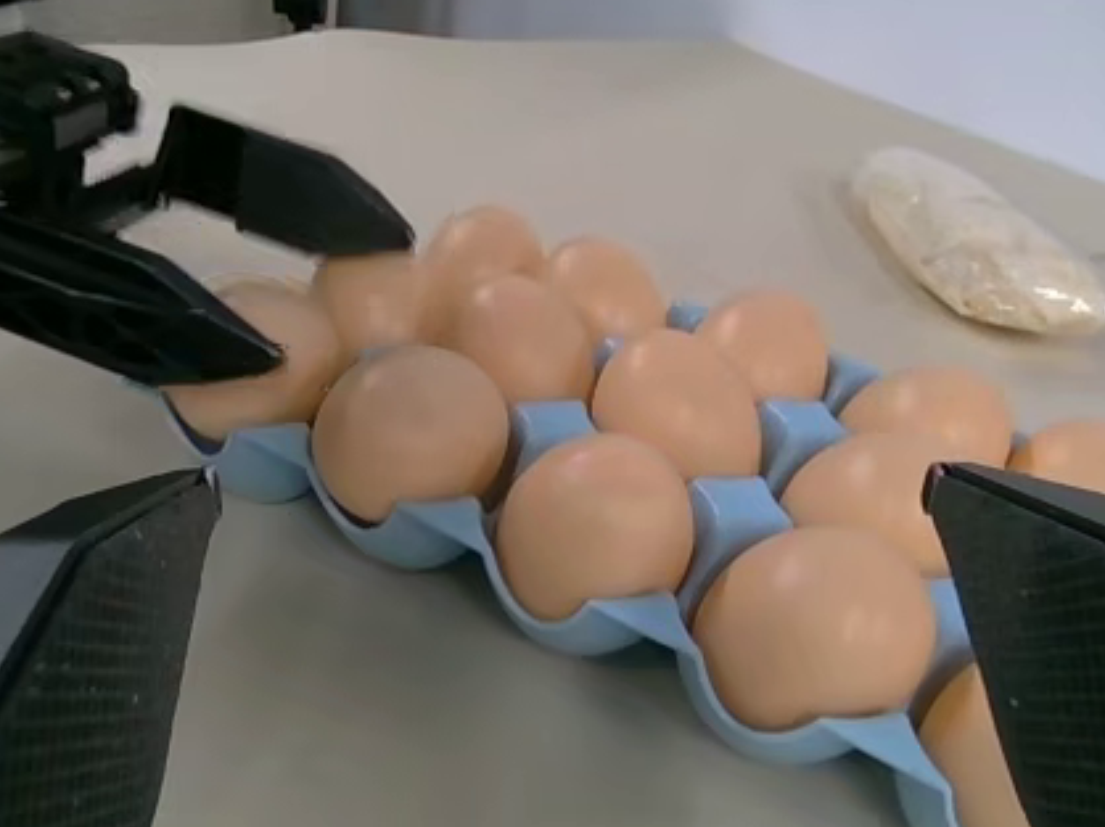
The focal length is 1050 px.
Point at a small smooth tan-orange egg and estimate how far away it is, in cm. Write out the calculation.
Pixel: (596, 524)
Opposite edges: (498, 546), (688, 498)
Apparent span = √((688 − 498)² + (546 − 498)²) = 196 px
True span ≈ 4.2 cm
Distance from the camera = focal length × true span / apparent span = 1050 × 4.2 / 196 = 22.5 cm
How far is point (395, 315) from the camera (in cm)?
27.6
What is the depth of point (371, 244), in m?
0.279
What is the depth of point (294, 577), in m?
0.264
